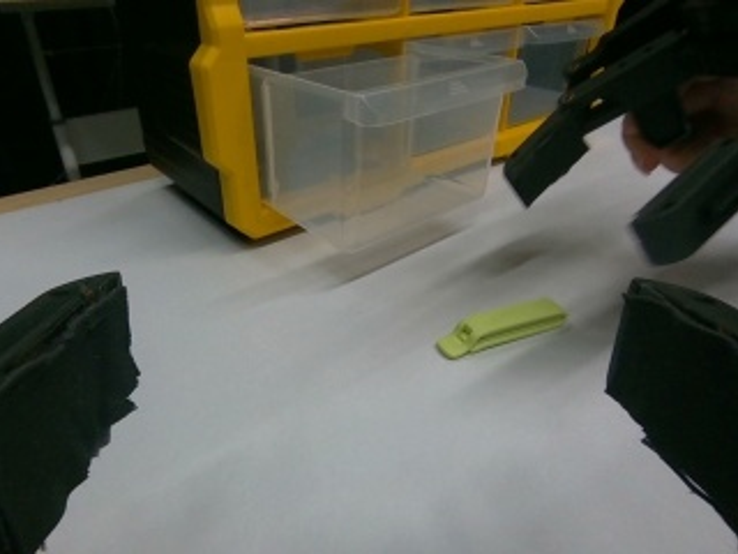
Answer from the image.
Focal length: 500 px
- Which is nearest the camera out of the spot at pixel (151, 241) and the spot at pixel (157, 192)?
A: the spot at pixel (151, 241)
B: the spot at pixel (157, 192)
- A
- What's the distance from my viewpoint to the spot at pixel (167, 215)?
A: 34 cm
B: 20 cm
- A
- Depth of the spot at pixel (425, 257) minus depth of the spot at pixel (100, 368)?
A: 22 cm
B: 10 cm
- A
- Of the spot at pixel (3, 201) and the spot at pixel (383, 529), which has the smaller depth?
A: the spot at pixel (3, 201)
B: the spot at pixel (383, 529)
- B
